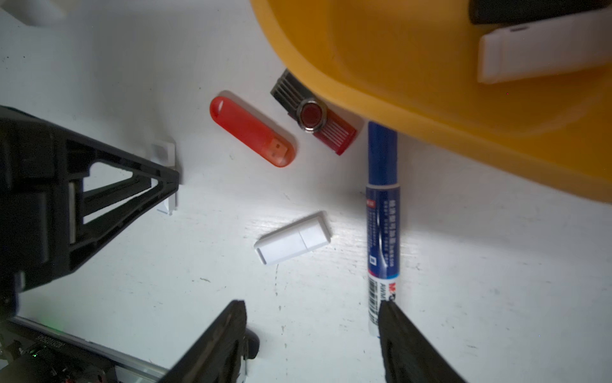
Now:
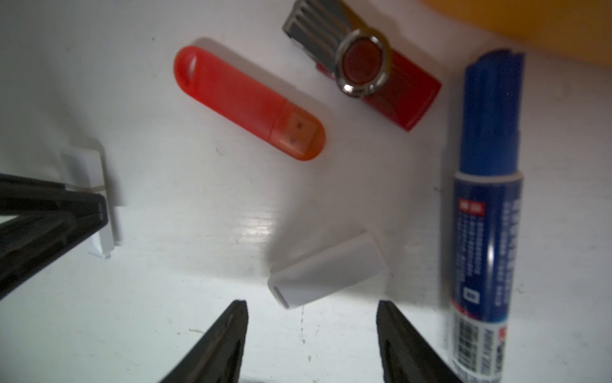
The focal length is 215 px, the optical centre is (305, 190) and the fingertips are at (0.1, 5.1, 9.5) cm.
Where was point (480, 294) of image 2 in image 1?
[376, 259]
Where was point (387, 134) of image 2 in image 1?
[328, 156]
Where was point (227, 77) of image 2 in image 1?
[238, 114]
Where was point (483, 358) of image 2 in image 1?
[381, 304]
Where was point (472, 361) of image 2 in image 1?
[375, 307]
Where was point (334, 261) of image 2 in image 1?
[295, 233]
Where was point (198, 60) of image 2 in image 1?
[223, 103]
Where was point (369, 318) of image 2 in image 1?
[320, 280]
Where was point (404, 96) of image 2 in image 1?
[335, 135]
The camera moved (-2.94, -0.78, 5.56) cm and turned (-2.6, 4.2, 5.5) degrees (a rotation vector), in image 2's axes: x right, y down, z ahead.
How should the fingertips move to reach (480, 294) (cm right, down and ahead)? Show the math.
Match in image 1: (376, 259)
Lens distortion: small
Corrected for the turn = (376, 259) rotated by (2.6, -4.2, -5.5) degrees = (364, 241)
Shift in x = 364 - 480 = -116 px
Pixels from centre = 364 - 305 = 59 px
Depth = (focal length × move right - pixels from centre × move ahead) / shift = (215 × (-2.94) - 59 × 5.56) / (-116) = (-632.1 - 328.04) / (-116) = -960.14 / (-116) = 8.3 cm
Right of the camera ≈ 6.8 cm
Down from the camera ≈ 3.7 cm
From the fingertips = (right, down, depth) - fingertips = (6.8, 3.7, 8.3) - (0.1, 5.1, 9.5) = (6.7, -1.4, -1.2) cm
If I closed now, would that point be between the fingertips? no
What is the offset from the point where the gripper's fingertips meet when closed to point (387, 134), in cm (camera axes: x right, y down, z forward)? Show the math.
Match in image 1: (328, 156)
Lens distortion: small
Corrected for the turn = (328, 156) rotated by (2.6, -4.2, -5.5) degrees = (308, 145)
Shift in x = 308 - 387 = -79 px
Pixels from centre = 308 - 305 = 3 px
Depth = (focal length × move right - pixels from centre × move ahead) / shift = (215 × (-2.94) - 3 × 5.56) / (-79) = (-632.1 - 16.68) / (-79) = -648.78 / (-79) = 8.2 cm
Right of the camera ≈ 3.2 cm
Down from the camera ≈ -2.0 cm
From the fingertips = (right, down, depth) - fingertips = (3.2, -2.0, 8.2) - (0.1, 5.1, 9.5) = (3.1, -7.1, -1.3) cm
If I closed now, would that point be between the fingertips? no
